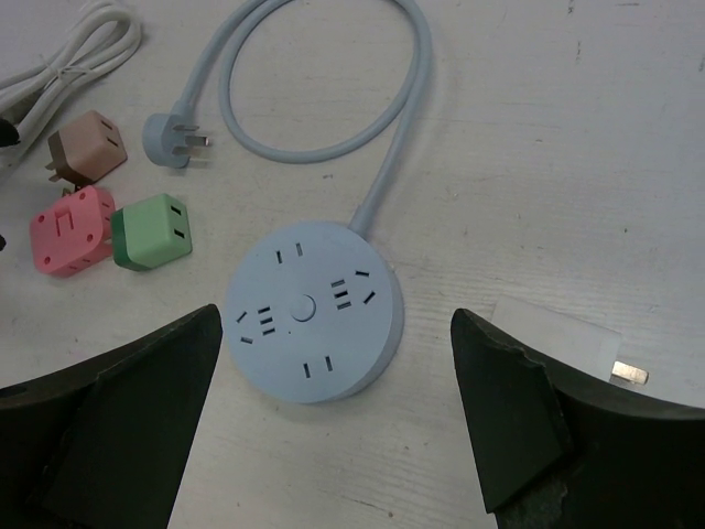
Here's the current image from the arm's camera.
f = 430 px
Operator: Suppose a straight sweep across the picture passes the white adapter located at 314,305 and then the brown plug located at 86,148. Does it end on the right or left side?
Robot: left
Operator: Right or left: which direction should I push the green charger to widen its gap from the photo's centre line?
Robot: left
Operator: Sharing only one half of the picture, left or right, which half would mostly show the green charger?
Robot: left
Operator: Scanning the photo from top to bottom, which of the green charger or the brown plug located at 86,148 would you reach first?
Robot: the brown plug
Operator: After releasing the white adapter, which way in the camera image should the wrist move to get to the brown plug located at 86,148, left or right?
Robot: left
